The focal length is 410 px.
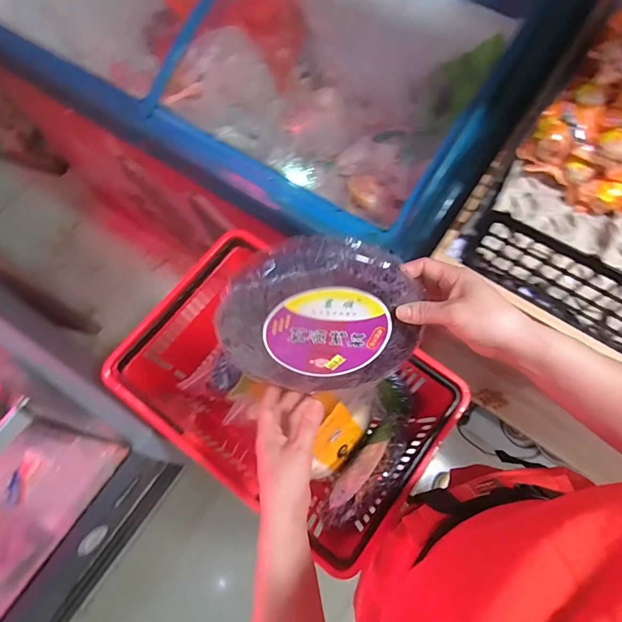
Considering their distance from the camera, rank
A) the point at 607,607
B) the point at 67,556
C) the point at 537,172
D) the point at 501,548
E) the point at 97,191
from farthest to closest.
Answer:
1. the point at 97,191
2. the point at 67,556
3. the point at 537,172
4. the point at 501,548
5. the point at 607,607

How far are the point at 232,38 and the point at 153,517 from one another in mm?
1273

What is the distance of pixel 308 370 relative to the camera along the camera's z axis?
43.5 centimetres

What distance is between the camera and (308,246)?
345 millimetres

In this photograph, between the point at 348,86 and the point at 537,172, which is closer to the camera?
the point at 537,172

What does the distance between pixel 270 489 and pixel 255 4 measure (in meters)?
1.003

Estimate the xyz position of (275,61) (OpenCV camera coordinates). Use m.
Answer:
(-0.084, -0.597, 1.012)

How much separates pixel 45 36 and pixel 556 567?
136.2 cm

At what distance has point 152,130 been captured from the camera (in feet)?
2.604

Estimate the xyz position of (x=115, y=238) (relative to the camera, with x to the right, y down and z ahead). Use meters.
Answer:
(-0.679, -0.249, 1.467)

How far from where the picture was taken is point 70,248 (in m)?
1.436

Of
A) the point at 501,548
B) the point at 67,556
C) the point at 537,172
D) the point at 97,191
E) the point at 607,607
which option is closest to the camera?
the point at 607,607

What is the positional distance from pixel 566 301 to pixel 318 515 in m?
0.475

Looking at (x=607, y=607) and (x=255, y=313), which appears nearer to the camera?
(x=607, y=607)

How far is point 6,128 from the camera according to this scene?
143.8 centimetres

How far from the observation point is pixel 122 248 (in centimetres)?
146.8

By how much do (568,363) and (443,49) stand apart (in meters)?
0.753

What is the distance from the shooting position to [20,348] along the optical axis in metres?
0.661

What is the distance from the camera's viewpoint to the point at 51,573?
0.622m

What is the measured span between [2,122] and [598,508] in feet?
6.070

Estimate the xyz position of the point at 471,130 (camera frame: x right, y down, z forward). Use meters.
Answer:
(0.248, -0.277, 0.636)

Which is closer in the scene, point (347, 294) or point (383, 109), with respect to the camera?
point (347, 294)

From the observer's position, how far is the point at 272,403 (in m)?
0.459
